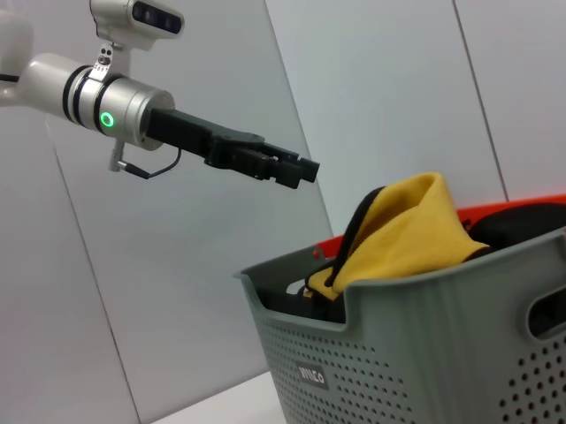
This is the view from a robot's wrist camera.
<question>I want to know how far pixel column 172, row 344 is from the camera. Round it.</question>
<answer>80 cm</answer>
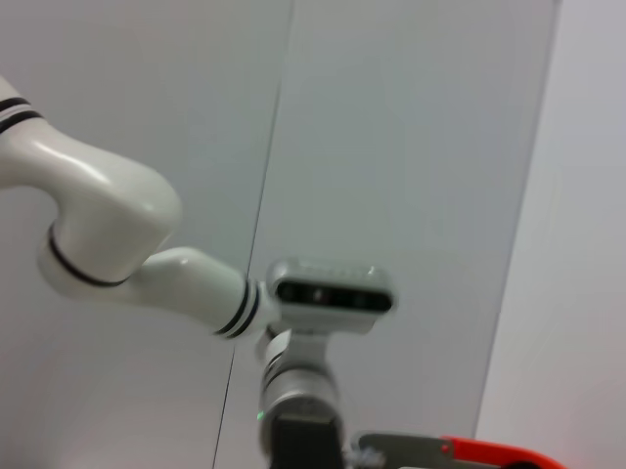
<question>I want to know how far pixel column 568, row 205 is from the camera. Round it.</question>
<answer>81 cm</answer>
